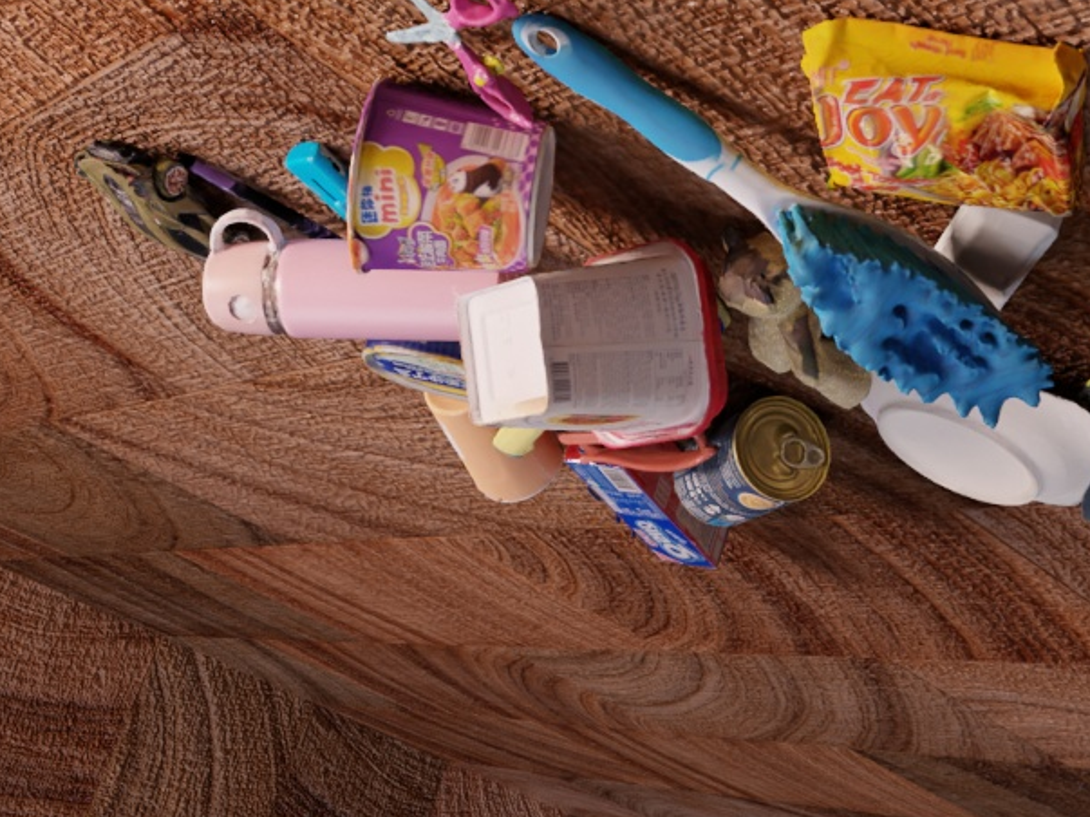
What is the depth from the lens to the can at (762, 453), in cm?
119.7
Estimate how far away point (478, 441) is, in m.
1.251
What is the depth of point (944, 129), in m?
0.749
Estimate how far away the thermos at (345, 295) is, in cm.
106.9
